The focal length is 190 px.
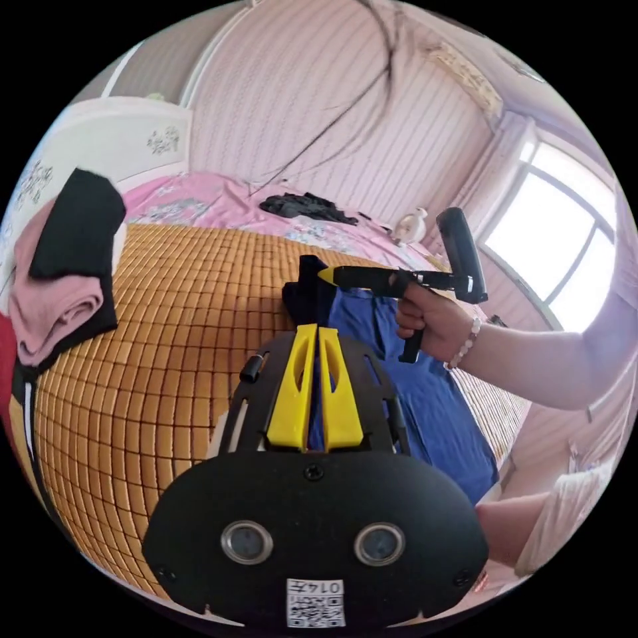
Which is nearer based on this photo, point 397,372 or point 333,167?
point 397,372

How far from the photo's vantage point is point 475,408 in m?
0.453

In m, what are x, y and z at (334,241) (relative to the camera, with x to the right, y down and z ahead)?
(0.072, -0.418, 0.876)

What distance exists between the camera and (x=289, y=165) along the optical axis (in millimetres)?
1374

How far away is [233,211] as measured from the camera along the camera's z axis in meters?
0.732

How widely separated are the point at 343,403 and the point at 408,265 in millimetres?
1227

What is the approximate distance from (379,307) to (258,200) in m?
0.970

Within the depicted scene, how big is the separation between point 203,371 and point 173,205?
924 millimetres

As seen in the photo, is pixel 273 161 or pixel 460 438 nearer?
pixel 460 438

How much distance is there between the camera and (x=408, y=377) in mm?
433

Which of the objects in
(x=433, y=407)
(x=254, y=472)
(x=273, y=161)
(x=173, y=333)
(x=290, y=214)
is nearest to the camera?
(x=254, y=472)

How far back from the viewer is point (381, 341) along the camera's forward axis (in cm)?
47.4

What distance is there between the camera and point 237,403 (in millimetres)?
71

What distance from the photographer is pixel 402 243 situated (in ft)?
4.332

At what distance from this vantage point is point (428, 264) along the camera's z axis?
1405 millimetres

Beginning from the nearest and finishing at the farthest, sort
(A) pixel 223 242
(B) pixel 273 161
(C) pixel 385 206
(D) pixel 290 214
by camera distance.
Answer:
(A) pixel 223 242
(D) pixel 290 214
(B) pixel 273 161
(C) pixel 385 206

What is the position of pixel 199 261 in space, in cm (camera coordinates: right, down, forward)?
(-33.1, -17.6, 43.4)

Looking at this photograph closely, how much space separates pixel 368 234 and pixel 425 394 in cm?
113.2

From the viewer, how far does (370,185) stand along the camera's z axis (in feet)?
5.414

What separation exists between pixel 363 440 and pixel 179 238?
0.713 m

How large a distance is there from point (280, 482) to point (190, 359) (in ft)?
1.024

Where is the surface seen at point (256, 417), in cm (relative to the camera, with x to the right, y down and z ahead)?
(-2.5, 3.6, 6.6)

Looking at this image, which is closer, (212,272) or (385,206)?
(212,272)
